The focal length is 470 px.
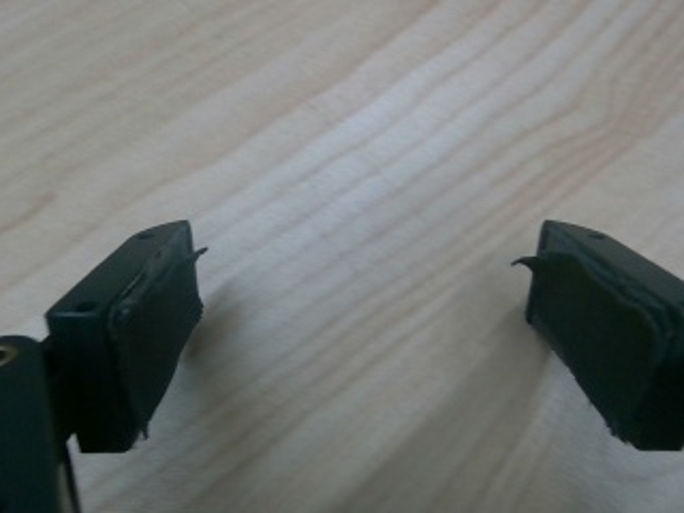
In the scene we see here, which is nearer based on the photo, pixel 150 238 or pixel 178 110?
pixel 150 238

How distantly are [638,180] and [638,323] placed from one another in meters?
0.07

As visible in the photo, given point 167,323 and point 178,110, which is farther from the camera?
point 178,110

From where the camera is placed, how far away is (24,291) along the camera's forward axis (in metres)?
0.11

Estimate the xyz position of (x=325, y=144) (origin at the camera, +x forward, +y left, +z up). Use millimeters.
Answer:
(123, 4, 30)

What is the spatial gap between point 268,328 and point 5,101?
0.10m

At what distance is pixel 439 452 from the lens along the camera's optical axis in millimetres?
94

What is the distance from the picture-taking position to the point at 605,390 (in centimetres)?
7.3

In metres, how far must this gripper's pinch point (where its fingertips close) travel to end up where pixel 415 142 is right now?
0.04

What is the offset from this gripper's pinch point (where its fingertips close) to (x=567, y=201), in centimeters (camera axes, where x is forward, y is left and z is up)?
(0.4, -4.8, 1.6)

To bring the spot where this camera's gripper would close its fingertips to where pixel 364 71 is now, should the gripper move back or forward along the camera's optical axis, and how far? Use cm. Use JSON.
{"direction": "forward", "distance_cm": 2.1}

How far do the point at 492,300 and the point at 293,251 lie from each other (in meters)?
0.05

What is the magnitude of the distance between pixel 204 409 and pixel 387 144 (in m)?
0.08

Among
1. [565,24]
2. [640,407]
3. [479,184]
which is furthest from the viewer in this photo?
[565,24]

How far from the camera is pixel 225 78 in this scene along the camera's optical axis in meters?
0.13

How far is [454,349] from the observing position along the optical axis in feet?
0.33

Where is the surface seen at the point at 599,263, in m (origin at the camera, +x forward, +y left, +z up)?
(0.075, -0.041, -0.001)

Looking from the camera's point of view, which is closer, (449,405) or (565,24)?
(449,405)

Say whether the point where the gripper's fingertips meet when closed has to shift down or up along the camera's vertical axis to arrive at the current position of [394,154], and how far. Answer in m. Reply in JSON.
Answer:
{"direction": "up", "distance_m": 0.029}

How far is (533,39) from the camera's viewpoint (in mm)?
138

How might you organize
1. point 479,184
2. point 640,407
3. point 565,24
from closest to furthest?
point 640,407, point 479,184, point 565,24

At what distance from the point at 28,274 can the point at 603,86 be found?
0.16 m

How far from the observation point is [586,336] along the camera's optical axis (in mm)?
77

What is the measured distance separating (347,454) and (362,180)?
6.4 cm

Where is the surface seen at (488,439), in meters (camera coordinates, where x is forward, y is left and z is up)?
(0.095, -0.030, -0.037)

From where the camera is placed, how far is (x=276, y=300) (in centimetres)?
10.6

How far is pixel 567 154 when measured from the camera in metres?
0.12
